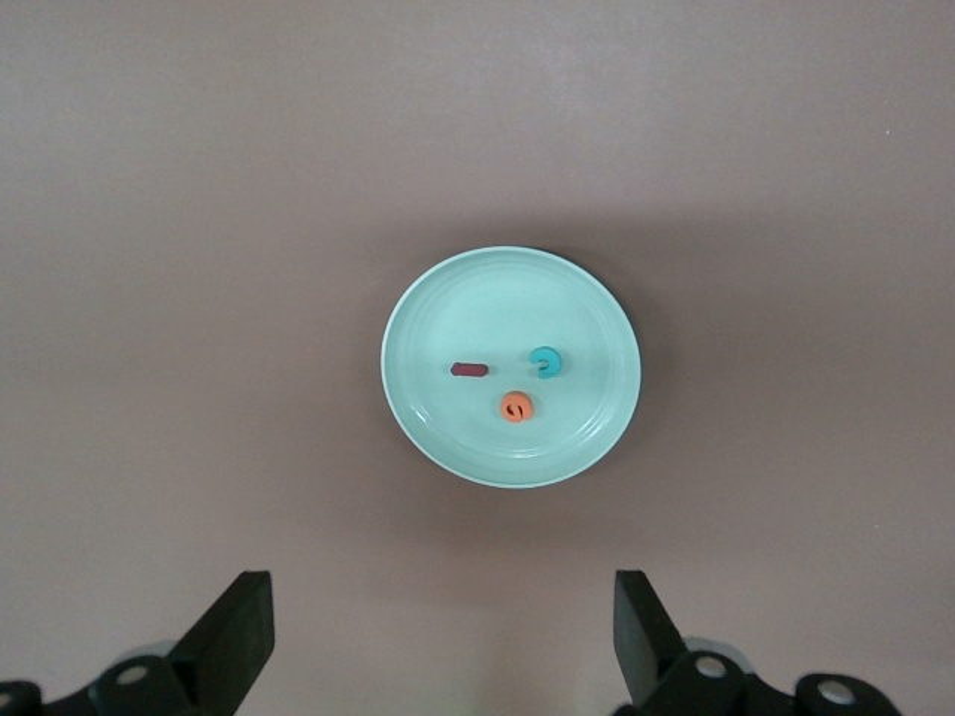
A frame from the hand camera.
The estimated width of the green plate seen at 496,305 is 0.20m.
Along the camera's viewing axis, the green plate seen at 496,305 is 0.44m out.
